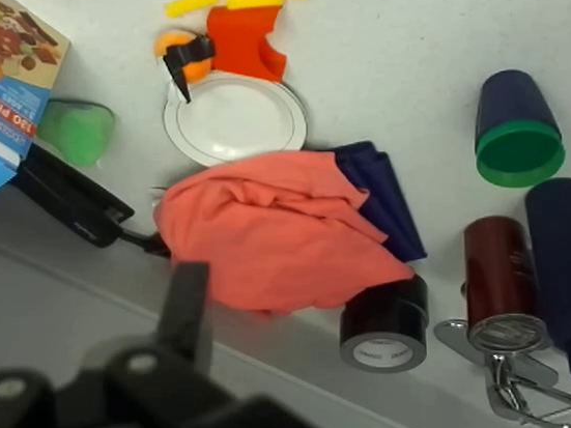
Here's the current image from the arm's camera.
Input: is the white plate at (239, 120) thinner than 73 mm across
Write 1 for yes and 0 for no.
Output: 0
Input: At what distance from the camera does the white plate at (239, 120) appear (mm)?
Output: The white plate at (239, 120) sits about 806 mm away.
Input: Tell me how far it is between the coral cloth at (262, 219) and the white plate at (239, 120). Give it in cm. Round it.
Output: approx 13 cm
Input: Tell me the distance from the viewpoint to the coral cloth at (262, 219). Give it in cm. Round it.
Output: About 88 cm.
